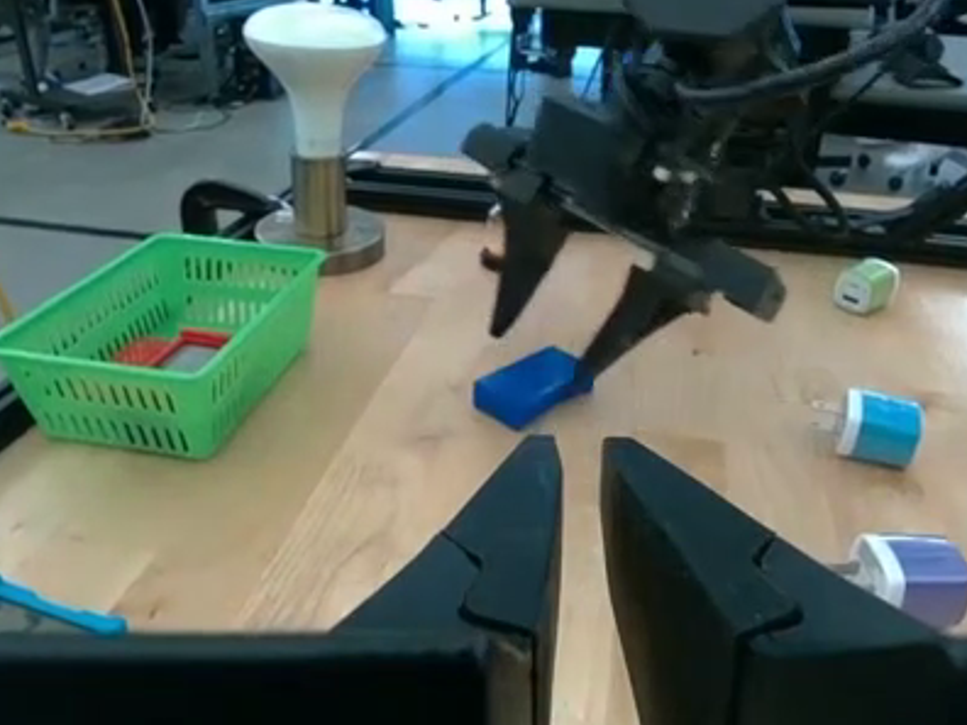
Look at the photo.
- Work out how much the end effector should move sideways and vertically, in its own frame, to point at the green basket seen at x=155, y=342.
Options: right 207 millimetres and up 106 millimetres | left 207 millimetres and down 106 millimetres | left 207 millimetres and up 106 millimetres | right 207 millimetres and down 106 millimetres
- left 207 millimetres and down 106 millimetres
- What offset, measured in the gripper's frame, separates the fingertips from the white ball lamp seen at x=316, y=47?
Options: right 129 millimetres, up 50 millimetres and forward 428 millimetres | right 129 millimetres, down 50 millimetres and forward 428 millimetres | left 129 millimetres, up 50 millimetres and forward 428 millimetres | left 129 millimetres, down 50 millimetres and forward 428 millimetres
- left 129 millimetres, up 50 millimetres and forward 428 millimetres
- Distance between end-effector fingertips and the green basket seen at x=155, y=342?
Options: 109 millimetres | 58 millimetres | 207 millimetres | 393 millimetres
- 393 millimetres
